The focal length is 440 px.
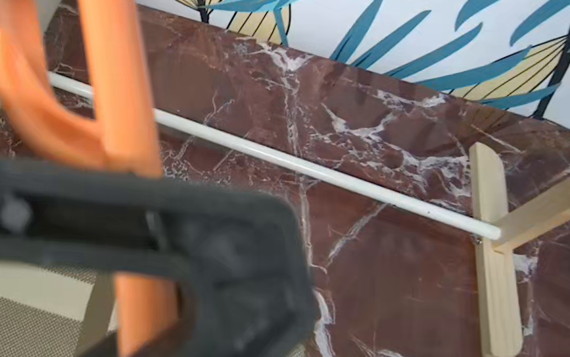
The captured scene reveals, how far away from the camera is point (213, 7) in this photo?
567mm

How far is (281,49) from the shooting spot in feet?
1.934

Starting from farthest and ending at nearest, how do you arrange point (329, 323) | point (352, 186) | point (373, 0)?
point (373, 0), point (352, 186), point (329, 323)

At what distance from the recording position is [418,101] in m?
0.614

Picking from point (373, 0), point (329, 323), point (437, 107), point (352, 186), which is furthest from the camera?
point (437, 107)

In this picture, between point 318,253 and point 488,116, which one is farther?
point 488,116

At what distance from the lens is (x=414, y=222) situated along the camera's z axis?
1.713ft

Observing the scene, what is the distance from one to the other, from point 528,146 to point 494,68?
0.314 feet

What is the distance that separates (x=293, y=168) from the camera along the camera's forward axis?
48.8cm

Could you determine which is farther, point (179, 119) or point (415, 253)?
point (415, 253)

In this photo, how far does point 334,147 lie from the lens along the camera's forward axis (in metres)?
0.536

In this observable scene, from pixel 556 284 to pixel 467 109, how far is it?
0.205 m

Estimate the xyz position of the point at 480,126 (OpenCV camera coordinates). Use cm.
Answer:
(22.1, -6.1, 62.3)

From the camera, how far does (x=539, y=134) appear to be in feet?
2.123

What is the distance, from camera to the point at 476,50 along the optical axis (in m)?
0.605

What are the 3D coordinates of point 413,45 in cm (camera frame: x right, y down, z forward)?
(14.5, -15.2, 60.2)

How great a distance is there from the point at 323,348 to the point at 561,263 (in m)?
0.280

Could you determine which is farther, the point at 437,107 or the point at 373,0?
the point at 437,107

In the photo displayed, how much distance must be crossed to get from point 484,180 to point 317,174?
190 mm

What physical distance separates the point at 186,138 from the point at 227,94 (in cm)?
8.1

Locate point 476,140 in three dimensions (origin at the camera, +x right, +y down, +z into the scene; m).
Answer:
(0.212, -0.044, 0.610)

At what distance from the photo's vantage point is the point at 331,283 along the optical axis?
45.4 cm

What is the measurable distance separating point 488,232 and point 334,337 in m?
0.194
